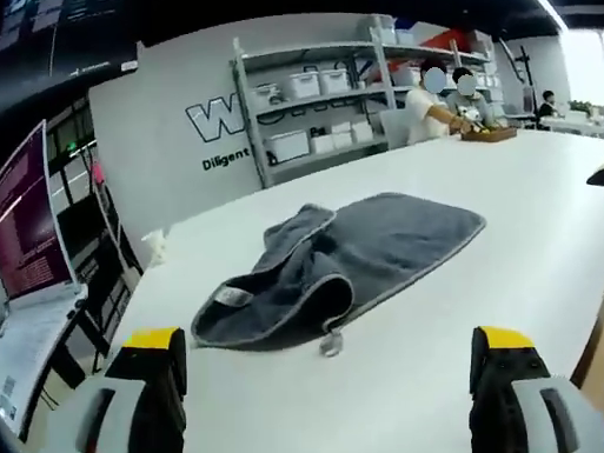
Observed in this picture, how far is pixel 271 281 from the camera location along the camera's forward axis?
380 mm

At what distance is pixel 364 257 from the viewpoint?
38.9 cm

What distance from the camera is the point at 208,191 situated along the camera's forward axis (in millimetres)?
2647

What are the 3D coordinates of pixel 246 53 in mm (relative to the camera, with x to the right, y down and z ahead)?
(-692, -1992, 2340)

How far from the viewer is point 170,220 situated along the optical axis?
2514 mm

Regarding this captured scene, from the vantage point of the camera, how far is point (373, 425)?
153 mm

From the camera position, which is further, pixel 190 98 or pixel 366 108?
pixel 366 108

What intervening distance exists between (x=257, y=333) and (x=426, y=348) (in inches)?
7.83

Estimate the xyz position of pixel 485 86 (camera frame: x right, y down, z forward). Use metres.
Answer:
(3.036, -2.382, 2.842)

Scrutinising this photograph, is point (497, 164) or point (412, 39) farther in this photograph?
point (412, 39)

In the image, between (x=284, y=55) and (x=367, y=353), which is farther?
(x=284, y=55)

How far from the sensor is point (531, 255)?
0.813 feet

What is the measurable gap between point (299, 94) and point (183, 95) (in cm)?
132.8

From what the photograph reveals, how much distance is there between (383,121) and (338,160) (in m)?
1.147

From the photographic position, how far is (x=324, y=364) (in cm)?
23.4

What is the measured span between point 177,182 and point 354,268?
261.1 centimetres

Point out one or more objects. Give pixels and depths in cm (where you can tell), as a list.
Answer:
- monitor [20, 234]
- folded grey towel [338, 260]
- white table [415, 387]: 17.3 cm

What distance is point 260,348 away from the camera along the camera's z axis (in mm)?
277
